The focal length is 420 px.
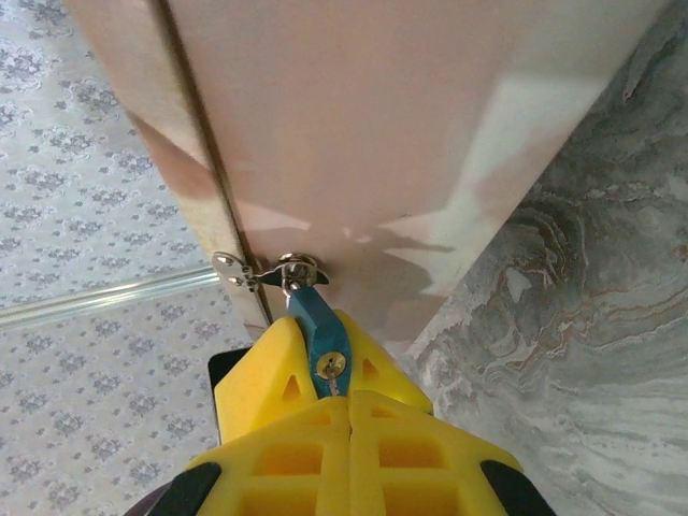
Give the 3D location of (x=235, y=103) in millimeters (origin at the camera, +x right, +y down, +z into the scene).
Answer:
(-20, -28, 75)

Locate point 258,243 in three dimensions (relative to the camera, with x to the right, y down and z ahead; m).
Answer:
(-0.025, -0.004, 0.121)

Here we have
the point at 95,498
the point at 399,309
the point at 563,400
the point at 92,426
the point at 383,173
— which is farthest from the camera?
the point at 92,426

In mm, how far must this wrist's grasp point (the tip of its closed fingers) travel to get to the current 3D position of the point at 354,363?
18

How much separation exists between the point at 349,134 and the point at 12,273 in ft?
2.899

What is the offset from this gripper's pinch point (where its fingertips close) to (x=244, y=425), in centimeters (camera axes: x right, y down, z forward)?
(-2.7, 0.7, 1.2)

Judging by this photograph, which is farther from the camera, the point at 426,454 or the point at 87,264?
the point at 87,264

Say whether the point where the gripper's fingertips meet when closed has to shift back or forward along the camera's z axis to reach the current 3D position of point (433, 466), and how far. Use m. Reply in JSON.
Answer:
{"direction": "back", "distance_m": 0.022}

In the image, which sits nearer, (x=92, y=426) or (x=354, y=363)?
(x=354, y=363)

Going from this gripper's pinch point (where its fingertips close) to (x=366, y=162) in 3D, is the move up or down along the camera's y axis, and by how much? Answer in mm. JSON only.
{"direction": "up", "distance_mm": 57}

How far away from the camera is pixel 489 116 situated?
8.1 centimetres

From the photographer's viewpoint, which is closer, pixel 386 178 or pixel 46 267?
pixel 386 178

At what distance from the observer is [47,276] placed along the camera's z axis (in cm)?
76.8

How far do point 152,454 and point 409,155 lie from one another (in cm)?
79.0

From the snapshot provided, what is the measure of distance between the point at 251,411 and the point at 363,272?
59mm

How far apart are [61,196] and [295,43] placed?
701mm

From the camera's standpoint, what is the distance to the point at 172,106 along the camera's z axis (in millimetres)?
73

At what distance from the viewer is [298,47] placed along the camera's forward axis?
6.6 cm

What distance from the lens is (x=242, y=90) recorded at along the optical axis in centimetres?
7.3

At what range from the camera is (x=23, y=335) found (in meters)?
0.810

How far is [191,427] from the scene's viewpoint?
73.2cm

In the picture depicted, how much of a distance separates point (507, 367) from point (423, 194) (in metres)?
0.186

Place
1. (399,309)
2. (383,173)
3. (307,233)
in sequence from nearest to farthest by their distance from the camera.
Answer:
(383,173) → (307,233) → (399,309)

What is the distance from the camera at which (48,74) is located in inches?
18.42

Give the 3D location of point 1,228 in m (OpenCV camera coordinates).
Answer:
(-0.536, -0.045, 0.646)

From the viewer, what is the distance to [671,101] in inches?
4.71

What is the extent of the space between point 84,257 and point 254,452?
82.3 cm
